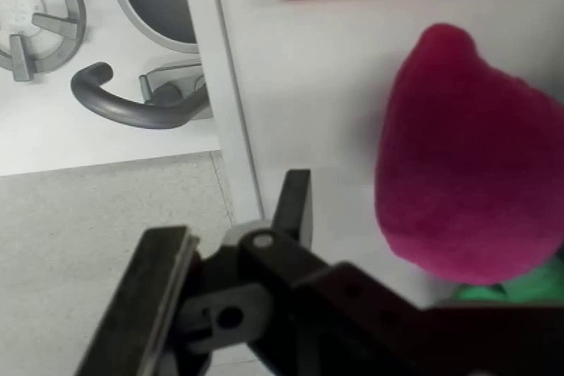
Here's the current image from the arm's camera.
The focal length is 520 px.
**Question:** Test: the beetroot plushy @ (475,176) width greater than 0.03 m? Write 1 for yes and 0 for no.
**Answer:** 1

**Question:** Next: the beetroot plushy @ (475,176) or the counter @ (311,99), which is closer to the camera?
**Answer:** the beetroot plushy

